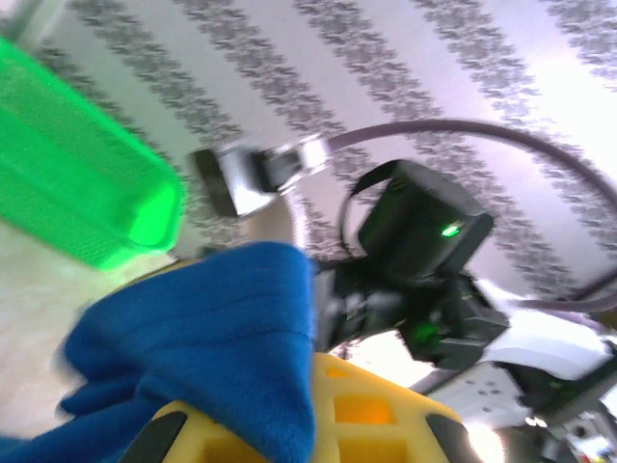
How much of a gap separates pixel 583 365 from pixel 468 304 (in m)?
0.209

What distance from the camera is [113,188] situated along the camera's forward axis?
665 millimetres

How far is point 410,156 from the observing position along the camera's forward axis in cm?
65.4

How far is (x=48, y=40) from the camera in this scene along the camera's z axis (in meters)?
0.639

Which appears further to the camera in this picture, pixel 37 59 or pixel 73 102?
pixel 37 59

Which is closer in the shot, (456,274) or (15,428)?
(456,274)

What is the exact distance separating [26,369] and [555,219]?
802mm

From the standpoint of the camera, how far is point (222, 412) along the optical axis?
65mm

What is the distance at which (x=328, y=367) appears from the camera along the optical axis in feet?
0.272

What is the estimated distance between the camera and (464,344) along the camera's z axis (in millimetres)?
259

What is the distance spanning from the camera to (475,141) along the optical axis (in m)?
0.636

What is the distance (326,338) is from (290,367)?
0.142 m

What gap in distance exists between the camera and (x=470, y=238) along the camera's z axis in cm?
23.3

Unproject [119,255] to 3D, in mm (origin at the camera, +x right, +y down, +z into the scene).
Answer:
(-242, 27, 498)

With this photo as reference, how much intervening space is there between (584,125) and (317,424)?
0.747 meters

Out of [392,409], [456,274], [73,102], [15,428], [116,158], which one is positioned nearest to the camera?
[392,409]

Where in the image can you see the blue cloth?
[207, 348]

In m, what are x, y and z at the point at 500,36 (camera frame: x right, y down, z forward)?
(0.306, -0.306, 0.578)
